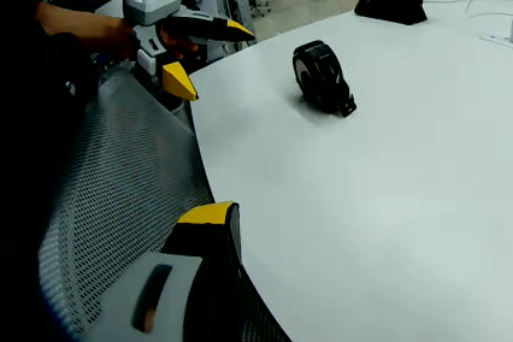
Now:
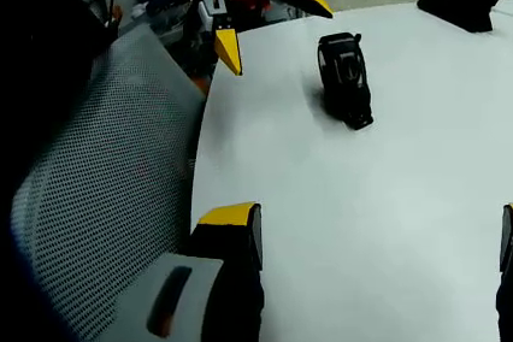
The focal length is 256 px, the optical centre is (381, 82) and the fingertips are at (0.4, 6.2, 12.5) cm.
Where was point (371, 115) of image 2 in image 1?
[354, 102]
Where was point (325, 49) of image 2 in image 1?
[304, 57]
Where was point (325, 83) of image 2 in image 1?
[304, 88]
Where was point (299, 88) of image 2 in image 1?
[278, 99]
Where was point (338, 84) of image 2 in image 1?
[322, 82]
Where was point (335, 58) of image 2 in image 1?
[315, 61]
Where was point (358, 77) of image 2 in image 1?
[337, 74]
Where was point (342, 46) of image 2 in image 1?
[318, 50]
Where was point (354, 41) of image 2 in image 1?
[325, 44]
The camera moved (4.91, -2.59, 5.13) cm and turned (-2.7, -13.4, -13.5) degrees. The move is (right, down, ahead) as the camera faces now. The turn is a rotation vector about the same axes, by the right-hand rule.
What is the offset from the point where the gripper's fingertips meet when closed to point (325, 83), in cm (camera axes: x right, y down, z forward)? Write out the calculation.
Match in image 1: (304, 88)
Lens distortion: small
Without the rotation = (304, 88) rotated by (2.7, 13.4, 13.5) degrees = (368, 65)
Shift in x = 368 - 325 = 43 px
Pixels from centre = 368 - 381 = -13 px
Depth = (focal length * move right - pixels from centre * move ahead) / shift = (256 * 4.91 - (-13) * 5.13) / 43 = (1256.96 - (-66.69)) / 43 = 1323.65 / 43 = 30.8 cm
Right of the camera ~ -6.9 cm
Down from the camera ~ 0.2 cm
Offset = (right, down, depth) - fingertips = (-6.9, 0.2, 30.8) - (0.4, 6.2, 12.5) = (-7.3, -6.0, 18.3) cm
Between the fingers? no
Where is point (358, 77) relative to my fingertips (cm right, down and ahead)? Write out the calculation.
Match in image 1: (337, 74)
Lens distortion: small
Without the rotation = (337, 74) rotated by (2.7, 13.4, 13.5) degrees = (401, 59)
Shift in x = 401 - 358 = 43 px
Pixels from centre = 401 - 381 = 20 px
Depth = (focal length * move right - pixels from centre * move ahead) / shift = (256 * 4.91 - 20 * 5.13) / 43 = (1256.96 - 102.6) / 43 = 1154.36 / 43 = 26.8 cm
Right of the camera = (x - centre x) * depth / focal length = (358 - 381) * 26.8 / 256 = -2.4 cm
Down from the camera = (y - centre y) * depth / focal length = (77 - 82) * 26.8 / 256 = -0.5 cm
Offset = (right, down, depth) - fingertips = (-2.4, -0.5, 26.8) - (0.4, 6.2, 12.5) = (-2.8, -6.7, 14.3) cm
Between the fingers? no
